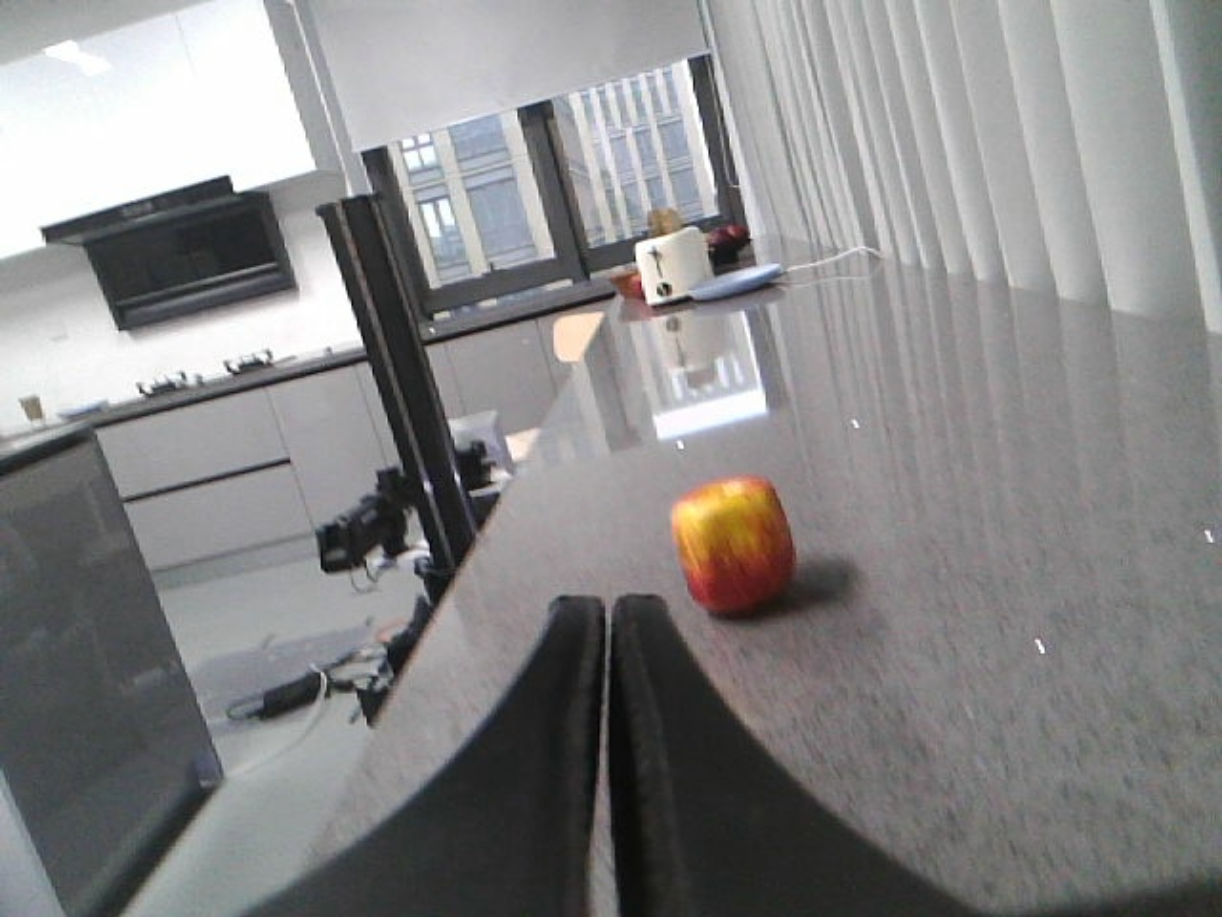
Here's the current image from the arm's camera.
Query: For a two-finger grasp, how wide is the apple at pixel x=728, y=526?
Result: 6.2 cm
